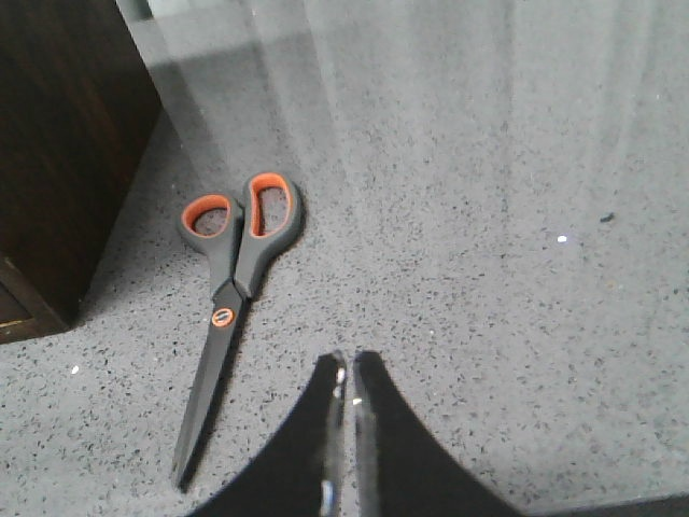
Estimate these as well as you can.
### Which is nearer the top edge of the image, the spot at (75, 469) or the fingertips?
The fingertips

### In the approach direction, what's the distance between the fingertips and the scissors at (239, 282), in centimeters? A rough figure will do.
16cm

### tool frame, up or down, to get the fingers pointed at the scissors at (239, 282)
Down

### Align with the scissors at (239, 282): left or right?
Left

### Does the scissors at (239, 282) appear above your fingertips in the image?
Yes

